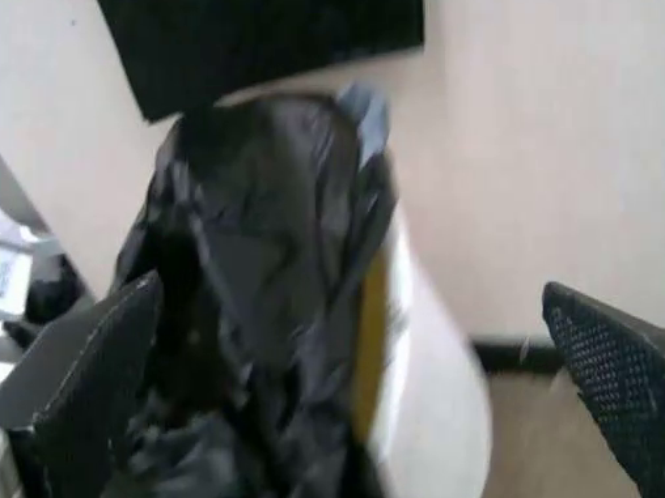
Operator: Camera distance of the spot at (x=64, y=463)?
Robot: roughly 0.070 m
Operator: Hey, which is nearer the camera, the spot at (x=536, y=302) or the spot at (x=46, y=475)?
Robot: the spot at (x=46, y=475)
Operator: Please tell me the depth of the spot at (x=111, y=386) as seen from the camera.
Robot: roughly 0.087 m
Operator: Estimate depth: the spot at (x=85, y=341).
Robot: roughly 0.081 m
